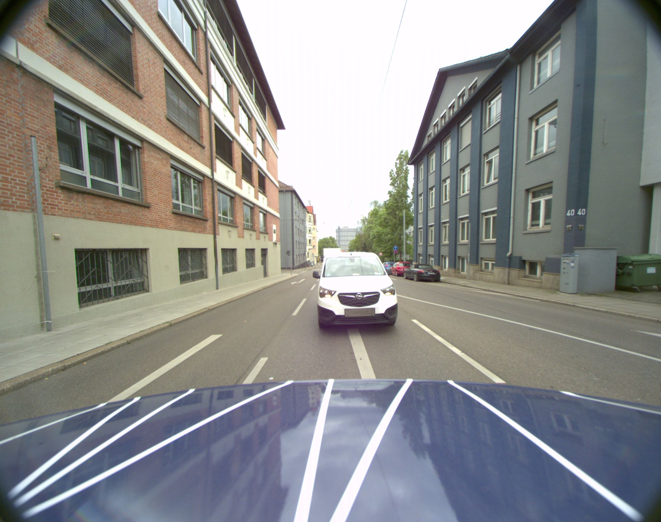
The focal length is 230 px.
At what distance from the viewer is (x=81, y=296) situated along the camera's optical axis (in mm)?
6226

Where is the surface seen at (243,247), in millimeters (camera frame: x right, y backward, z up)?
(-6443, -16855, 1200)

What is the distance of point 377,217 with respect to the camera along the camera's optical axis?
51.5 m

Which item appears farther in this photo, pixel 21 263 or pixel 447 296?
pixel 447 296

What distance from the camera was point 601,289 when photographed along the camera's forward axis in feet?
30.8

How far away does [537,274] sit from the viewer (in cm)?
1212

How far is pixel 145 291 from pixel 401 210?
38.3 m

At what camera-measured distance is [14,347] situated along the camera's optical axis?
4.62 m

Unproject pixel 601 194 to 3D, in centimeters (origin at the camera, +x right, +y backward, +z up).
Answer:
(1144, -982, 294)

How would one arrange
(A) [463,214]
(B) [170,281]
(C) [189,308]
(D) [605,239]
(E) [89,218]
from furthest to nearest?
(A) [463,214], (D) [605,239], (B) [170,281], (C) [189,308], (E) [89,218]

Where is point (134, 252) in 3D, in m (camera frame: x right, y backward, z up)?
(-6.46, -7.61, 0.37)

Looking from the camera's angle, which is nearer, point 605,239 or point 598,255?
point 598,255

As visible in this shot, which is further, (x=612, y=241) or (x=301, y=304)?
(x=612, y=241)

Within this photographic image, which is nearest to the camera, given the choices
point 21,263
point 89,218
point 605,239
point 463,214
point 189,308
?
point 21,263

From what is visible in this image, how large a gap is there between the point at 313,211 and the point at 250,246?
6016cm

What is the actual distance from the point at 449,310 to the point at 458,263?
13528mm

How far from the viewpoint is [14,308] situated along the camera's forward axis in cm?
472

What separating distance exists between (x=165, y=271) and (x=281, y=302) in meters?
4.60

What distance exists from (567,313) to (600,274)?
3970 millimetres

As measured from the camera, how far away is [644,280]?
8772 mm

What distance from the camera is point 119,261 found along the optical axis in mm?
7510

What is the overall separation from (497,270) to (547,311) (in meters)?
7.51

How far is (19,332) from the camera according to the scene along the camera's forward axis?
4787mm
